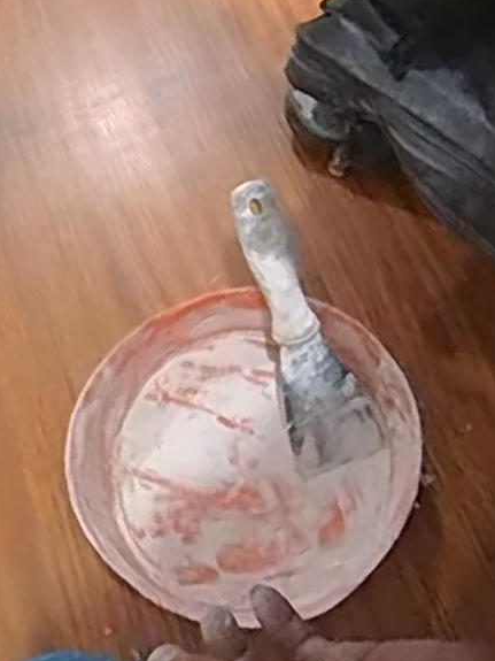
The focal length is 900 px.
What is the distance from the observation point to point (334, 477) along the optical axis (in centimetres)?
59.6

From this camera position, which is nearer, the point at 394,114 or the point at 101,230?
the point at 394,114

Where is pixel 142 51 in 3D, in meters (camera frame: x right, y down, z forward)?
(-0.088, -0.236, 0.750)

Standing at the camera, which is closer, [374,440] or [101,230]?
[374,440]

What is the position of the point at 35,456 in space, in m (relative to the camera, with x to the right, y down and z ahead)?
(-0.141, 0.083, 0.618)

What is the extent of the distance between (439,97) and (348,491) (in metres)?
0.308

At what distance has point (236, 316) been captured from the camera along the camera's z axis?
0.629 metres

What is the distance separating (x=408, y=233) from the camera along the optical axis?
0.668 meters

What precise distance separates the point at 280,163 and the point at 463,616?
1.164 feet

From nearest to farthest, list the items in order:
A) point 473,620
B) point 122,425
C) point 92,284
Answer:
point 473,620 < point 122,425 < point 92,284

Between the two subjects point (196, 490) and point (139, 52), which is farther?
point (139, 52)

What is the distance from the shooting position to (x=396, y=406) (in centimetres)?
58.3

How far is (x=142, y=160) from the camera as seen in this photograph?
71.2 cm

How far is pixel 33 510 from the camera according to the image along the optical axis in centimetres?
60.1

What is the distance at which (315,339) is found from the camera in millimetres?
591

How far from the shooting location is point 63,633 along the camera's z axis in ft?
1.840

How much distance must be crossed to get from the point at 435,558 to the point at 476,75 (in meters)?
0.335

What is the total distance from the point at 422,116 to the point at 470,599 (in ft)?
1.080

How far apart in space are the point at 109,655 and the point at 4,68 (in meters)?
0.473

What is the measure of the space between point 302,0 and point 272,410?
0.369 m

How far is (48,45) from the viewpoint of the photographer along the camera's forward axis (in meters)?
0.762

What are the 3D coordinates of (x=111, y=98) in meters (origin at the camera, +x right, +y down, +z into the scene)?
(-0.111, -0.191, 0.731)

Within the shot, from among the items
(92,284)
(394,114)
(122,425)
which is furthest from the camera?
(92,284)
